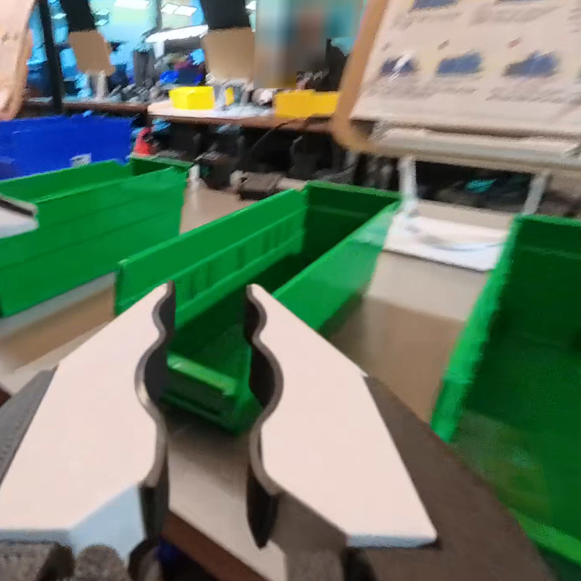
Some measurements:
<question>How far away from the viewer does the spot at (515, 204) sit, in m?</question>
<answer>It's roughly 3.730 m from the lens.</answer>
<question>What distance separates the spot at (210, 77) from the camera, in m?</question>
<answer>It's roughly 2.282 m from the lens.</answer>
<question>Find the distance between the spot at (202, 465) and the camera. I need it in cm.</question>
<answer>Estimated at 24.9 cm.</answer>
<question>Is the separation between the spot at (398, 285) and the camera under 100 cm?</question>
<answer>yep</answer>
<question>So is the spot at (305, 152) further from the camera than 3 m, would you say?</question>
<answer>nope</answer>
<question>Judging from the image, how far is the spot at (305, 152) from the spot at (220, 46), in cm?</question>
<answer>Straight line: 67.4 cm.</answer>
